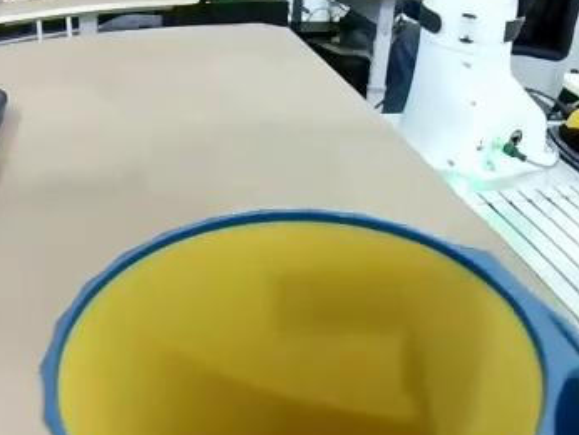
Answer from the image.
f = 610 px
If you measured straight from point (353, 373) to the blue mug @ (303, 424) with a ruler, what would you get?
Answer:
19 millimeters
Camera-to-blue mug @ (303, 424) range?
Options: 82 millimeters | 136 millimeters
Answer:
136 millimeters
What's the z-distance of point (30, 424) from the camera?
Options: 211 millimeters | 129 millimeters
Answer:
211 millimeters
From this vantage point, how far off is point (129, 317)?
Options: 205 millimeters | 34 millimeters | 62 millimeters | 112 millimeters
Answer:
112 millimeters
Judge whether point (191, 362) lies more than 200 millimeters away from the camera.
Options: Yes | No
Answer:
No
